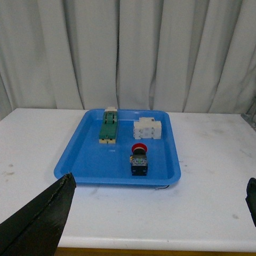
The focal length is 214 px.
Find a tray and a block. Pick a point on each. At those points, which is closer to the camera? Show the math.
Tray: at (90, 160), depth ≈ 50.9 cm
Block: at (146, 129), depth ≈ 58.2 cm
Depths: 50.9 < 58.2
Closer to the camera: tray
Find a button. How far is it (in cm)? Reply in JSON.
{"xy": [139, 158], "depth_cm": 47.1}
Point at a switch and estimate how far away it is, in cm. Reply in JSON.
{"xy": [108, 131], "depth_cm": 57.2}
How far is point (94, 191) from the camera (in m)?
0.431
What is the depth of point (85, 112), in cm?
73.1
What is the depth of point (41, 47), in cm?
61.4
